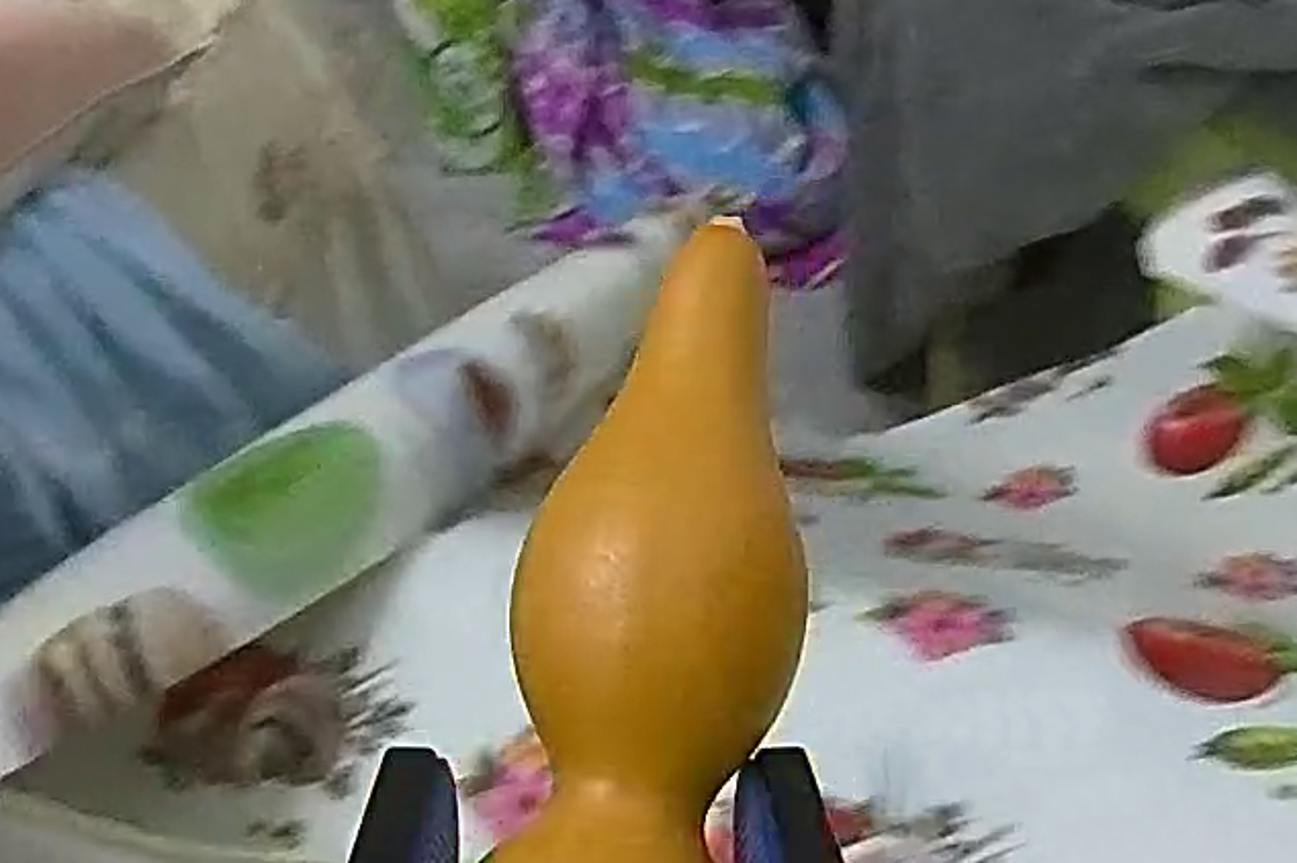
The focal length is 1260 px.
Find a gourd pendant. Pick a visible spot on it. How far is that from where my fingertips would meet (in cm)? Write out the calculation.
Where the fingertips would meet: pixel (589, 809), depth ≈ 12.9 cm
Gourd pendant: pixel (641, 671), depth ≈ 11.1 cm
Forward = object depth - fingertip depth = 11.1 - 12.9 = -1.8 cm
Right of the fingertips ≈ 0.4 cm
Down from the fingertips ≈ -1.8 cm
Total distance = sqrt(forward^2 + right^2 + down^2) = sqrt((-1.8)^2 + 0.4^2 + (-1.8)^2) = 2.6 cm
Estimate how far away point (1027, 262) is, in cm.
79.4
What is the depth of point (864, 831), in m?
0.396
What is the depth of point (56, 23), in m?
0.571
